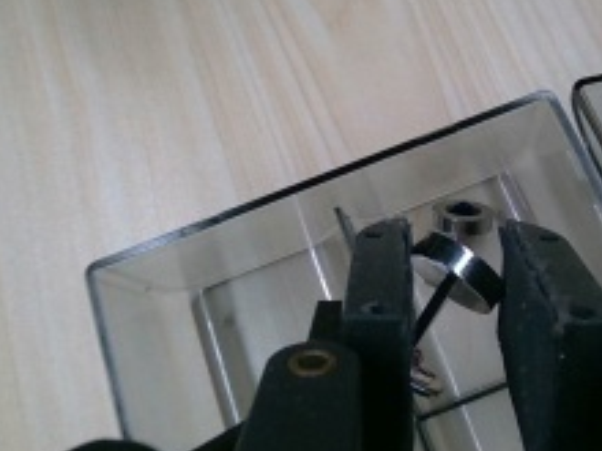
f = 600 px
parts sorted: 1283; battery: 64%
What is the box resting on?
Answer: A light wooden surface.
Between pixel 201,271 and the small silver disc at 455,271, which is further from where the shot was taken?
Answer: Pixel 201,271, by depth.
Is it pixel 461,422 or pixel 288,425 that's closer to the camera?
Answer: Pixel 288,425 is nearer.
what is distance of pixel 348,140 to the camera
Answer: Maybe 19.8 centimetres.
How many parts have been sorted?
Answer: 1283 parts.
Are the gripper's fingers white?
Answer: No, they're black.
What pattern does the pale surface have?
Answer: Wood grain streaks.
